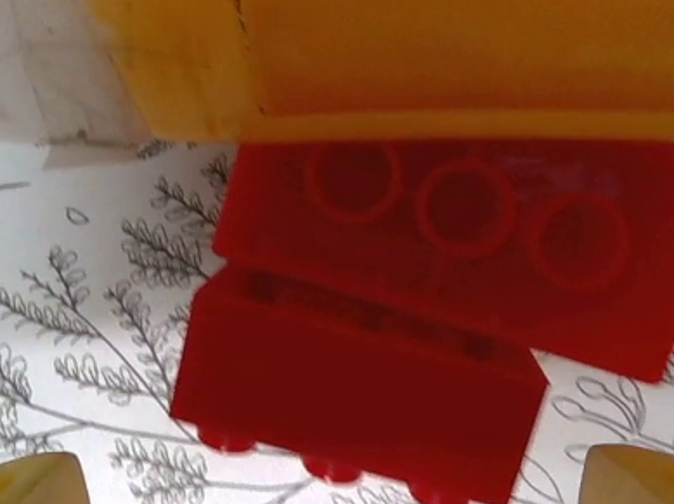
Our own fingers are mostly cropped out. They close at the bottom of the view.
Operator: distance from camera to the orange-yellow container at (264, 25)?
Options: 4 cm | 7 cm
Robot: 7 cm
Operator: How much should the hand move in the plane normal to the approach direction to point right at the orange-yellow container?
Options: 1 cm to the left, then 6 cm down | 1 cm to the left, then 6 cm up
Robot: 1 cm to the left, then 6 cm up
